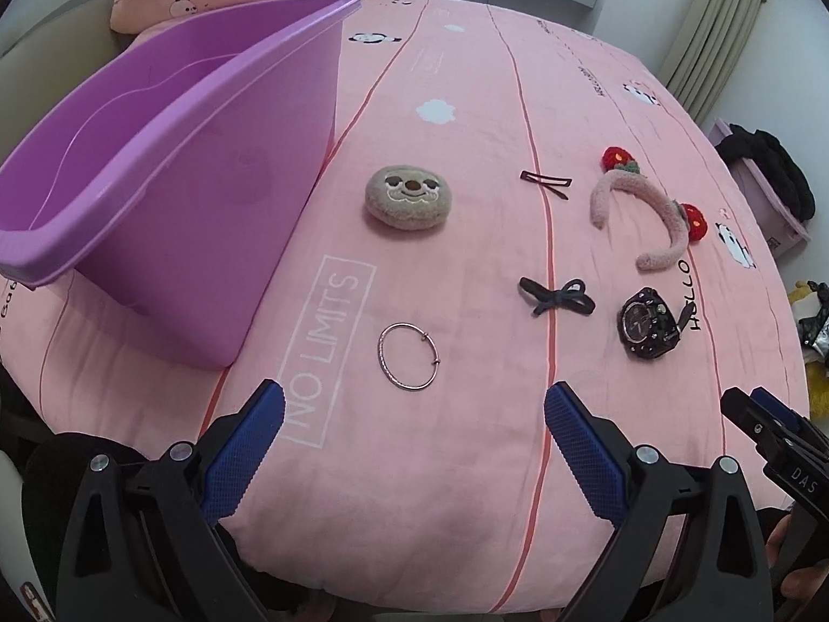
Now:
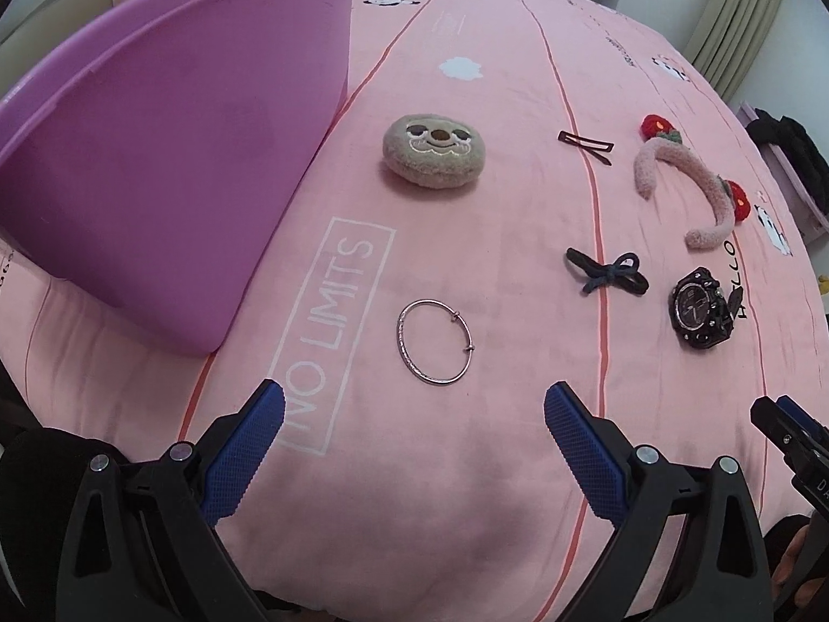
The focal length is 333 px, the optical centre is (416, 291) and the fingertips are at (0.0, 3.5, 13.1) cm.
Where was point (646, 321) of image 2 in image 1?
[593, 337]
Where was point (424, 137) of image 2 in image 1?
[399, 188]
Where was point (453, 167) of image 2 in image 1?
[423, 213]
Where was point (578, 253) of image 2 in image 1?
[530, 281]
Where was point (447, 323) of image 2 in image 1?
[418, 342]
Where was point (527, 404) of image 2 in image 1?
[486, 406]
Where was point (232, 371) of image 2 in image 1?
[243, 382]
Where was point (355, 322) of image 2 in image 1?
[344, 341]
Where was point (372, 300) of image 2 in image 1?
[357, 324]
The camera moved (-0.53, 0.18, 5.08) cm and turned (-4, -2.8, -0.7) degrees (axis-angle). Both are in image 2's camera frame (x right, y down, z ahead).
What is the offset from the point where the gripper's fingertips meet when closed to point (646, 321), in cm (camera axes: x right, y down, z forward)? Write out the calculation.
In image 1: (593, 337)
Lens distortion: too large to triangulate
Depth by eye ≈ 21.2 cm
Right of the camera ≈ 17.8 cm
Down from the camera ≈ 2.4 cm
From the fingertips = (right, down, depth) - fingertips = (17.8, 2.4, 21.2) - (0.0, 3.5, 13.1) = (17.8, -1.1, 8.1) cm
If I closed now, would that point be between the fingertips? no
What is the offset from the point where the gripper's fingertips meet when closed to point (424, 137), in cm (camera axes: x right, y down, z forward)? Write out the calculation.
In image 1: (399, 188)
Lens distortion: too large to triangulate
Depth by eye ≈ 21.9 cm
Right of the camera ≈ 0.6 cm
Down from the camera ≈ -10.9 cm
From the fingertips = (right, down, depth) - fingertips = (0.6, -10.9, 21.9) - (0.0, 3.5, 13.1) = (0.6, -14.4, 8.8) cm
If I closed now, would that point be between the fingertips? no
